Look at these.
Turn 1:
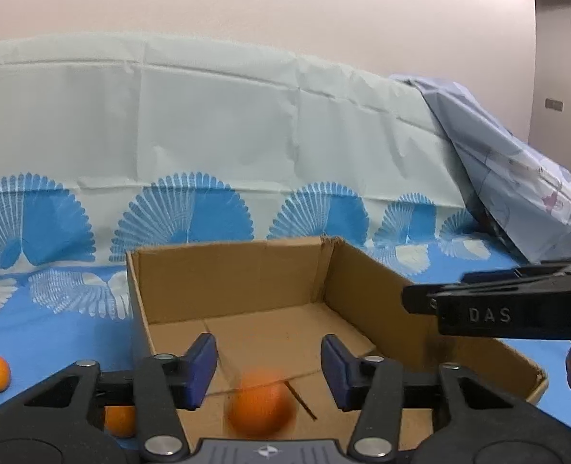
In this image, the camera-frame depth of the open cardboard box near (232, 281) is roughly 43.4 centimetres.
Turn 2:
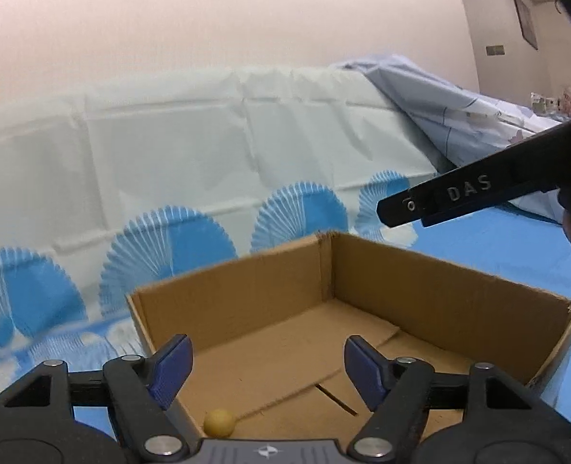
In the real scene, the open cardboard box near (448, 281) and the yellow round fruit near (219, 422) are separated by 26.6 centimetres, point to point.
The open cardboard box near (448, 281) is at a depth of 34.2 centimetres.
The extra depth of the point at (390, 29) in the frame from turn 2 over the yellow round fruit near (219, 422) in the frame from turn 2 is 93.1 centimetres.
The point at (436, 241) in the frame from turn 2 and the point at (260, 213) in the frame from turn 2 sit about 39.8 centimetres from each other.
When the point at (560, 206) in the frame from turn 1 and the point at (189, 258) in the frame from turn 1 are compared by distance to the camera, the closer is the point at (189, 258) in the frame from turn 1.
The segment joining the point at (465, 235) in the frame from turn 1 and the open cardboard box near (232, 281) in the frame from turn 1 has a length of 90.5 centimetres.
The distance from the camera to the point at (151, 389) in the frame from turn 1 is 7.7 centimetres.
